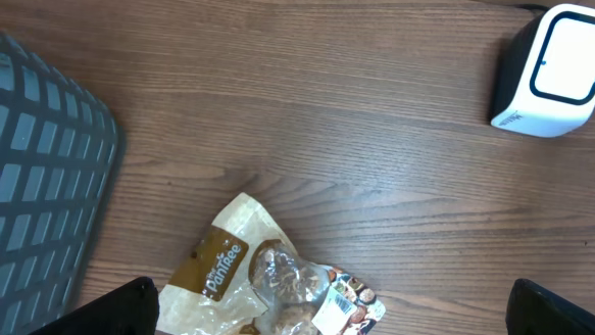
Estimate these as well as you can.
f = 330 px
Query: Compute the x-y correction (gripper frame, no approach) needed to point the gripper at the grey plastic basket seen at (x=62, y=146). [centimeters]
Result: left 22.2, down 2.4
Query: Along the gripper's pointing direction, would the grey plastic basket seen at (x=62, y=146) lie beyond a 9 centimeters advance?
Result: yes
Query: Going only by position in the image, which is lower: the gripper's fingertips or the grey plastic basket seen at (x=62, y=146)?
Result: the gripper's fingertips
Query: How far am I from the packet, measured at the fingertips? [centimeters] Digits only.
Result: 27.7
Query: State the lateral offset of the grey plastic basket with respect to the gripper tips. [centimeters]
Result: left 22.2
